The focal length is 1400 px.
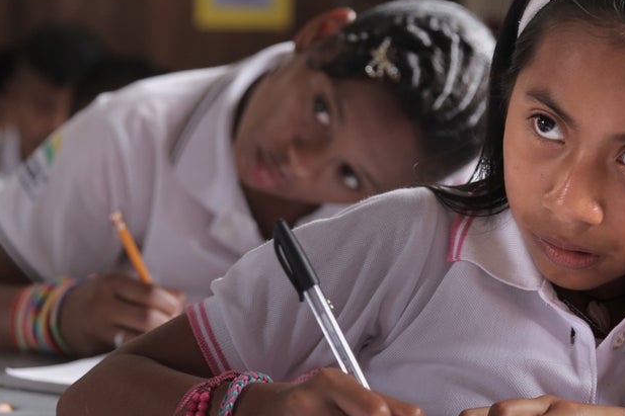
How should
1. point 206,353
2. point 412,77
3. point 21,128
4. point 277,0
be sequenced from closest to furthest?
point 206,353 → point 412,77 → point 21,128 → point 277,0

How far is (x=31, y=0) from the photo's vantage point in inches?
213

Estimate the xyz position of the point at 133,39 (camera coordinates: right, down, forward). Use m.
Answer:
(-0.70, -0.66, 5.49)

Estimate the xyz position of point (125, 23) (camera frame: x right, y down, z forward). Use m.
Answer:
(-0.73, -0.72, 5.48)

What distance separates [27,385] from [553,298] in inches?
22.3

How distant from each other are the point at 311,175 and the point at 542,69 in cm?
59

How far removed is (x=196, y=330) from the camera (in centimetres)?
114

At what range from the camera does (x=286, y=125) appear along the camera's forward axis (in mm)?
1702

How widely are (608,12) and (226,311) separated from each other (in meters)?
0.39

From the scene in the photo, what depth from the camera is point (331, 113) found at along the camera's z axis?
5.41 feet

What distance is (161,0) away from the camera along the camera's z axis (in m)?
5.50

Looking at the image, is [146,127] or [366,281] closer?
[366,281]

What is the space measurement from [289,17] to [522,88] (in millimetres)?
4561

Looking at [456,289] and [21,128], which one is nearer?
[456,289]

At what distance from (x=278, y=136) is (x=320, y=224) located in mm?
554

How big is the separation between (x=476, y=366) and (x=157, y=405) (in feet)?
0.89

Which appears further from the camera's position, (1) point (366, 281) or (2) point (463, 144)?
(2) point (463, 144)

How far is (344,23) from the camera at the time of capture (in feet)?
5.72

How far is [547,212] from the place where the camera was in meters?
1.09

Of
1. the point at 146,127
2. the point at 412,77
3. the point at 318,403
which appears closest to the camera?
the point at 318,403

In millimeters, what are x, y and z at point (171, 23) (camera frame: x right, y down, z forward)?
(-555, -727, 5518)

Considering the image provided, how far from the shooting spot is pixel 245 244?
183 centimetres

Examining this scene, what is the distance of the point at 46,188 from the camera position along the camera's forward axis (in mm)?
1828
